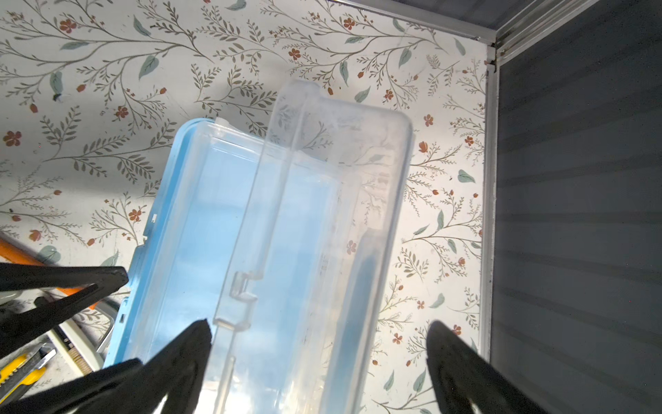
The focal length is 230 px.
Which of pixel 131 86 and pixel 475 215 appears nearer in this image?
pixel 131 86

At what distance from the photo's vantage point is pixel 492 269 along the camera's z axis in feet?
1.34

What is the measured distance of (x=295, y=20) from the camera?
1.038ft

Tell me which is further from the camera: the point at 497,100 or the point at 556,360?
the point at 497,100

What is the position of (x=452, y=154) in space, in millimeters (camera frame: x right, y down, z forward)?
(202, -67, 351)

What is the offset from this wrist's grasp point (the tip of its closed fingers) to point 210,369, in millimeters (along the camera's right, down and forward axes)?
(-103, 100, 128)

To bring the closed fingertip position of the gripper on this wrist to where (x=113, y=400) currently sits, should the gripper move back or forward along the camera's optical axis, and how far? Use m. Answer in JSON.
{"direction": "back", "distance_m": 0.036}

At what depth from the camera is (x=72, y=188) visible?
0.847 ft

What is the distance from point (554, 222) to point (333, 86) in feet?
1.17

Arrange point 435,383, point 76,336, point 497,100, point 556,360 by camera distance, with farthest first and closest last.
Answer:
1. point 497,100
2. point 556,360
3. point 76,336
4. point 435,383

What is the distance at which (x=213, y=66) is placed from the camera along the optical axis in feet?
0.96

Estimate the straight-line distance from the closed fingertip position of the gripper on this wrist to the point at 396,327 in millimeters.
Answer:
273

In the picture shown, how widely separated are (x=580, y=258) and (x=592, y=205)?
0.206ft

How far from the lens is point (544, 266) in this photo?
33.0 cm

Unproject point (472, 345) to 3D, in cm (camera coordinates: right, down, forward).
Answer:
(22.6, 19.8, 34.0)

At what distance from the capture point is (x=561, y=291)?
30.8cm

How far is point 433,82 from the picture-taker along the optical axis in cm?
35.2

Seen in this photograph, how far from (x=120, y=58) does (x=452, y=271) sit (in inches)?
19.85

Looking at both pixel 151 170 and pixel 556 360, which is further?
pixel 556 360

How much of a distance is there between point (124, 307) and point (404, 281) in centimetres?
31.5

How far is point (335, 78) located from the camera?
32.3 centimetres

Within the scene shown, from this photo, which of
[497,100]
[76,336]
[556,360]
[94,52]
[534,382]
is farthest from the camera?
[497,100]

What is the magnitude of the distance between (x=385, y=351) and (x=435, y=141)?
0.29m

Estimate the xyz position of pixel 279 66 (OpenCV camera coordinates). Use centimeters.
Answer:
(-5.2, -16.9, 30.9)

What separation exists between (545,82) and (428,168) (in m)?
0.22

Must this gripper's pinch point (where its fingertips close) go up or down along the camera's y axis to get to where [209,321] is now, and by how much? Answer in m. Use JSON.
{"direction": "down", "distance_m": 0.080}

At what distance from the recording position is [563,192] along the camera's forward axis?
31.6 centimetres
